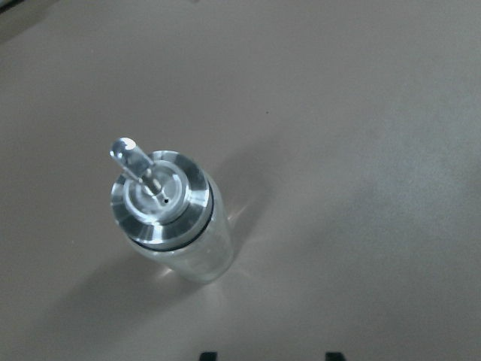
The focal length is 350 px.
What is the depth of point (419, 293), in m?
0.310
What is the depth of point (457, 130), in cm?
36.1
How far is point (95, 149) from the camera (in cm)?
37.0
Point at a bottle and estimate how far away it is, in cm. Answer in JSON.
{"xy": [166, 202], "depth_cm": 17.1}
